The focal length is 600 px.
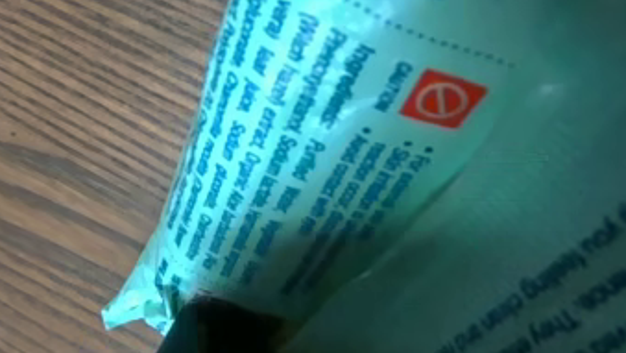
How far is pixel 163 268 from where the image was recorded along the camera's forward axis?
0.098 metres

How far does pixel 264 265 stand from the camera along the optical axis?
0.288 feet

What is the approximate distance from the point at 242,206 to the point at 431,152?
26 millimetres

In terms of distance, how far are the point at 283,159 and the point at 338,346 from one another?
34mm

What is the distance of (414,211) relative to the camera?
0.082m

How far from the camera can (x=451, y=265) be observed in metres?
0.084

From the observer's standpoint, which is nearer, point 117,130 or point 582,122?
point 582,122

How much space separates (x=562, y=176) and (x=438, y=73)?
0.75 inches

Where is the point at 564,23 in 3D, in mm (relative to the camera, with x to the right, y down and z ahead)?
(26, -16, 65)

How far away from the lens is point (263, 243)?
0.086m

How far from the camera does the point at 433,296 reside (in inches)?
3.44

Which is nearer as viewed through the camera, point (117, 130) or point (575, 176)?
point (575, 176)

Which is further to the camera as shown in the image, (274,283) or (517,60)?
(274,283)

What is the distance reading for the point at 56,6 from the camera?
87 millimetres

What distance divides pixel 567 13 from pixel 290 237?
44 mm

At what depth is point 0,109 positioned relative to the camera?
105 mm

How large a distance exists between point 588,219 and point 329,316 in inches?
1.51

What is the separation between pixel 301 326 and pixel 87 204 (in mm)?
47

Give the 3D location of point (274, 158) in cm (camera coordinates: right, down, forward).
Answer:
(-0.5, -0.2, 7.9)

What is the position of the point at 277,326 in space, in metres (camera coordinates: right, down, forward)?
(-0.006, 0.023, 0.094)

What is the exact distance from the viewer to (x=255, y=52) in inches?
2.90
